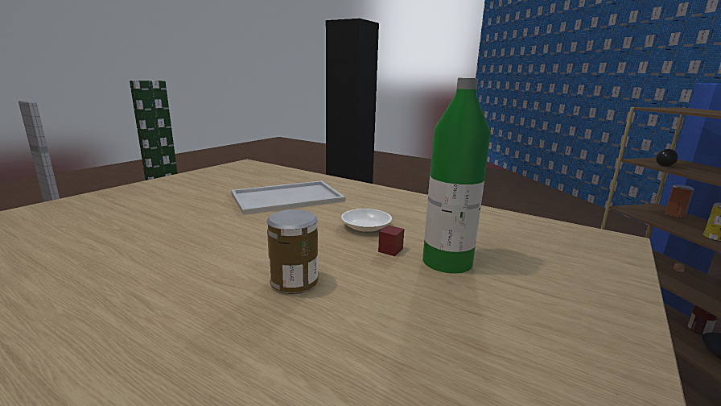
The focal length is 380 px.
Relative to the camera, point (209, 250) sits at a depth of 69.4 centimetres.
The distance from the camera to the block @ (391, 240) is 68.7 centimetres.
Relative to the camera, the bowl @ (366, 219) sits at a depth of 85.0 centimetres.
